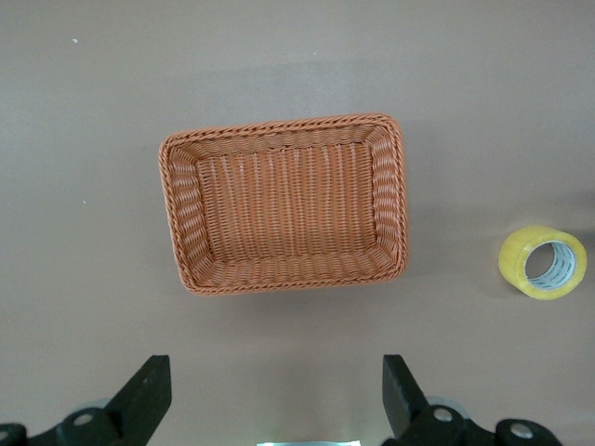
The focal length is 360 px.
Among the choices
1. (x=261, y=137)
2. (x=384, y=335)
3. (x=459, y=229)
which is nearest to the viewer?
(x=261, y=137)

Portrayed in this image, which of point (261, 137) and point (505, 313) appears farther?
point (505, 313)

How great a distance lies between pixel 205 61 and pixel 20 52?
0.276 metres

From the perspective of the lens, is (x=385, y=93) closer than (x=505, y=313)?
Yes

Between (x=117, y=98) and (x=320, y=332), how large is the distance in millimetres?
493

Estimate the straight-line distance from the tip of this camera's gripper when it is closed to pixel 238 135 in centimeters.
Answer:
39.4

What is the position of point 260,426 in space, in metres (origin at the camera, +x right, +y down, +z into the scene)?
(-0.073, 0.366, 0.655)

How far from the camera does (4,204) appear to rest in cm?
58.1

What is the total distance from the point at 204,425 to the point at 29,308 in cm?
37.0

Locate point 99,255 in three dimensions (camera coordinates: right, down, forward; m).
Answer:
(-0.333, 0.048, 0.595)

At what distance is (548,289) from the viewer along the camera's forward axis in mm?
558

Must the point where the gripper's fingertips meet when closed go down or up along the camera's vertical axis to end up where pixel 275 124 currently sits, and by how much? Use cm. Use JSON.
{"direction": "up", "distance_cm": 20.5}

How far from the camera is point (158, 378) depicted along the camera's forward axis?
0.138 meters

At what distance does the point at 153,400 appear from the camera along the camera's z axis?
134 mm

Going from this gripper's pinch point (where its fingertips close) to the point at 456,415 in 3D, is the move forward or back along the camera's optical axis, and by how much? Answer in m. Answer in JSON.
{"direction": "back", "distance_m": 0.060}

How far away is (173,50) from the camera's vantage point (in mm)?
528

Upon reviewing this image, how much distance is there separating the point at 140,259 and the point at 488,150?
22.92 inches

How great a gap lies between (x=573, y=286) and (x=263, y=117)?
1.785 feet

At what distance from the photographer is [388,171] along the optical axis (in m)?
0.529

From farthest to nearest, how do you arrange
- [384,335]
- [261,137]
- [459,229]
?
[384,335]
[459,229]
[261,137]

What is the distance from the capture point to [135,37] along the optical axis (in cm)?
52.5

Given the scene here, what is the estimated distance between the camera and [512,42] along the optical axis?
20.40 inches

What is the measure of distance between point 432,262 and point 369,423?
318 millimetres

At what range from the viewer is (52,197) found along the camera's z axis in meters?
0.577

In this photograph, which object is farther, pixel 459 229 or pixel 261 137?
pixel 459 229

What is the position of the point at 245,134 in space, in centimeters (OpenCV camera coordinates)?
(-7.6, -12.9, 50.2)

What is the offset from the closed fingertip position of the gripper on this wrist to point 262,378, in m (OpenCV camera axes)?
(-0.056, 0.206, 0.470)
